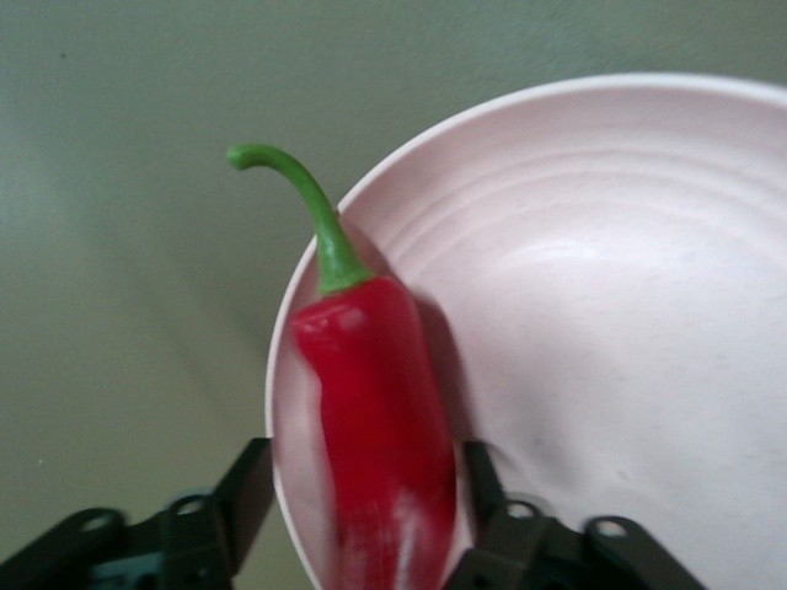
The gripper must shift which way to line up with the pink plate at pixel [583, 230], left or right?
Going by the photo, right.
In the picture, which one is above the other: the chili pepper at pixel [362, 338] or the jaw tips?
The chili pepper at pixel [362, 338] appears above the jaw tips in the picture.
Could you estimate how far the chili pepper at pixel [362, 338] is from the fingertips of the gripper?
roughly 0.063 metres
